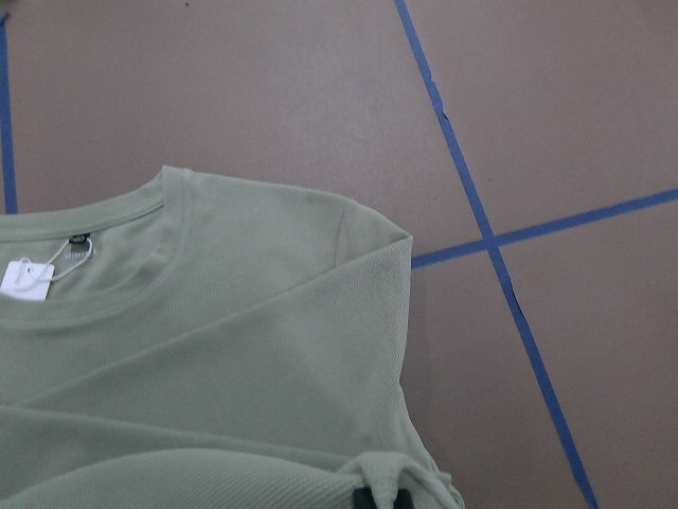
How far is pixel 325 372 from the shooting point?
0.378 m

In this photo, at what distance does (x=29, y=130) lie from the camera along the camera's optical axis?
449 mm

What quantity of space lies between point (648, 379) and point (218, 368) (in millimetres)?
338

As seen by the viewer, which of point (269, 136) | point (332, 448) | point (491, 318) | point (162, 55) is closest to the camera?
point (332, 448)

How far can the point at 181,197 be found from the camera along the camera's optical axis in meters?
0.428

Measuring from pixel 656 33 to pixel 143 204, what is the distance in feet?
1.755

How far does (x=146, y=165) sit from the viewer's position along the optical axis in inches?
17.30

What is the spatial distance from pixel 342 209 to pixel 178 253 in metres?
0.144

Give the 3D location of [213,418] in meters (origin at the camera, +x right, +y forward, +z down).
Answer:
(-0.095, 0.367, 0.124)

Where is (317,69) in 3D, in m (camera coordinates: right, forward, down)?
(-0.022, 0.478, -0.179)

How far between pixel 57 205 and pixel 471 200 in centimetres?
36.2

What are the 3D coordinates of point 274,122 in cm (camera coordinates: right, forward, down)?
(-6.1, 45.6, -12.1)

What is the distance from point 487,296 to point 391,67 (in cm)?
24.2

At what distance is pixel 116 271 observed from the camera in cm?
40.3

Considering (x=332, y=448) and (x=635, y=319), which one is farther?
(x=635, y=319)

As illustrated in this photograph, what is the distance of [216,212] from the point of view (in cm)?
42.4

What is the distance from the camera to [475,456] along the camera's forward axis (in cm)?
36.4

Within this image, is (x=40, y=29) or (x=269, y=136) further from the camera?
(x=40, y=29)

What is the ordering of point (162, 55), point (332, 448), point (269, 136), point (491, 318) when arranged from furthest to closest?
1. point (162, 55)
2. point (269, 136)
3. point (491, 318)
4. point (332, 448)

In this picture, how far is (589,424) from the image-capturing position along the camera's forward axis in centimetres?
37.3

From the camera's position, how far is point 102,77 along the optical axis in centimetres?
47.0

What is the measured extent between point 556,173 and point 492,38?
15.8 centimetres

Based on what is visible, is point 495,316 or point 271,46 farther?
point 271,46
